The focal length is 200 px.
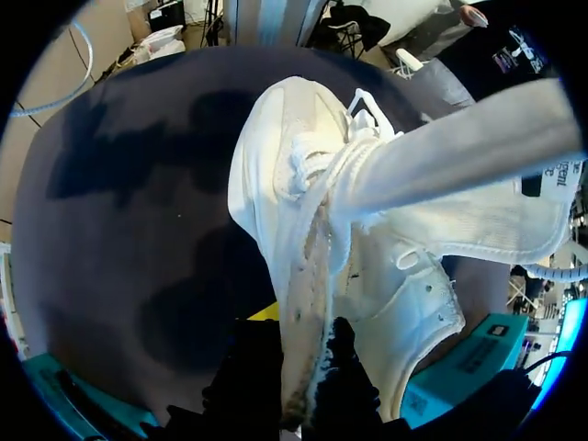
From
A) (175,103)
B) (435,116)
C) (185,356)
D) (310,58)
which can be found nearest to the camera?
(185,356)

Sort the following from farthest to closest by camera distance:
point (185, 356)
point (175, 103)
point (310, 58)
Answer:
1. point (310, 58)
2. point (175, 103)
3. point (185, 356)

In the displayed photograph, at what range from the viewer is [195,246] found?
0.185 metres

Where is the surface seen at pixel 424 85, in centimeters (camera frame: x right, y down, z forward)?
(39.1, -41.0, 35.6)

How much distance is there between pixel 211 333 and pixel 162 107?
0.315 metres

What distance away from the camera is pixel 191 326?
0.168m

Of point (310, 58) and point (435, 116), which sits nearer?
point (310, 58)

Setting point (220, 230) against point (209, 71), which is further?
point (209, 71)

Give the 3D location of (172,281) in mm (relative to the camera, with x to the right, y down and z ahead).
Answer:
(-128, 60, 173)

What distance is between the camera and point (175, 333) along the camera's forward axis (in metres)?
0.162

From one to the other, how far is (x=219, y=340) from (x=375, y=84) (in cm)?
49.4

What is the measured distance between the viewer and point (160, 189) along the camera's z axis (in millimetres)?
186

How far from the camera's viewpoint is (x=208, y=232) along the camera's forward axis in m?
0.190

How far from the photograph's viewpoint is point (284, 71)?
25.1 cm

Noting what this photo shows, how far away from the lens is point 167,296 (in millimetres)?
169

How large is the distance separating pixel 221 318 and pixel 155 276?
87 mm

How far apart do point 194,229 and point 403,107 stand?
0.425 meters

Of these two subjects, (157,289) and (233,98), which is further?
(233,98)

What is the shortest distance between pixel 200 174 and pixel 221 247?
8.8 cm

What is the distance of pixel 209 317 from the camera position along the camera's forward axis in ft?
0.572

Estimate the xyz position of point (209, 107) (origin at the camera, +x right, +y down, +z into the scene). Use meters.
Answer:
(-0.115, -0.162, 0.215)

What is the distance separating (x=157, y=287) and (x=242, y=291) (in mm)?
98

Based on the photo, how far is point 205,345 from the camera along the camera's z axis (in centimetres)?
16.6
